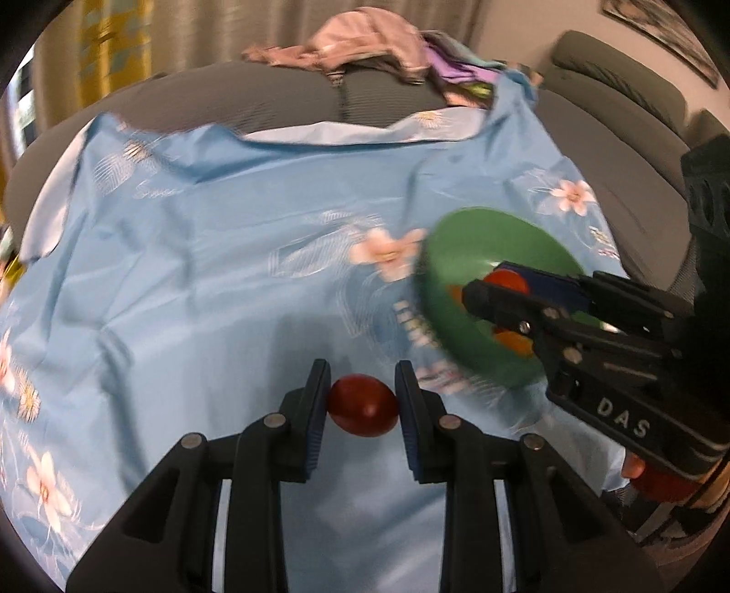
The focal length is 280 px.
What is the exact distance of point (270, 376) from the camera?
0.217 meters

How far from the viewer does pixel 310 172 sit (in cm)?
42.9

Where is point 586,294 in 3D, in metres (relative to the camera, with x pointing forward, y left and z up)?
(0.110, -0.111, 0.002)

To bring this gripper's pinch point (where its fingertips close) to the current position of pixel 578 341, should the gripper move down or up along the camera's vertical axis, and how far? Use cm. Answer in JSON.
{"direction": "up", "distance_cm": 2.0}

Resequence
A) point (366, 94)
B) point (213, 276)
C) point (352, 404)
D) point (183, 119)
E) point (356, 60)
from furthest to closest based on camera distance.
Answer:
point (366, 94), point (356, 60), point (183, 119), point (213, 276), point (352, 404)

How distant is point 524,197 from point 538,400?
0.489m

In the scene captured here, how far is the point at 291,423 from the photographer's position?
78 millimetres

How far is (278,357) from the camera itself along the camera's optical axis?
0.749 ft

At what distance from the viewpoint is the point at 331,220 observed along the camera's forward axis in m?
0.347

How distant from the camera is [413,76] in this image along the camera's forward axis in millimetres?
452

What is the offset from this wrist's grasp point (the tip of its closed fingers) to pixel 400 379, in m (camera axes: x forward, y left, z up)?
(-0.025, -0.014, 0.003)

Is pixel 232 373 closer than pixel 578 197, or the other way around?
pixel 232 373

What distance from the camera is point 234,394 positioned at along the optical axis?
0.656 ft

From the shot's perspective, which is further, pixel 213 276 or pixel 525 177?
pixel 525 177

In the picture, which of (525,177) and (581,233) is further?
(525,177)

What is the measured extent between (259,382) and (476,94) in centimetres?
73.5

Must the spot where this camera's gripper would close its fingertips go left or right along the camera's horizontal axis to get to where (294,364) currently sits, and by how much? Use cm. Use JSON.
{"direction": "left", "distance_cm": 6.0}

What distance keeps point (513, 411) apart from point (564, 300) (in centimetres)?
14.9

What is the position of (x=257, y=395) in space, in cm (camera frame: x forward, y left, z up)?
(20.4, 8.8, -7.9)

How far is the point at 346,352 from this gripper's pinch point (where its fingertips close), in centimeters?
11.3

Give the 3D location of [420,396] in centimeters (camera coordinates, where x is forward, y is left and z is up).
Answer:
(9.0, -1.9, -3.4)

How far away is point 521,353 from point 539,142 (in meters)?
0.668

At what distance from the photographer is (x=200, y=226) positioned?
1.016ft

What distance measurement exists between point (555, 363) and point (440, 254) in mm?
221

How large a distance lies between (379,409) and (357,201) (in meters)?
0.330

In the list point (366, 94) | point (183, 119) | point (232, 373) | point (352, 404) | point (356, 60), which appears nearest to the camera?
point (352, 404)

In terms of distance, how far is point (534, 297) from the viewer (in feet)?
0.333
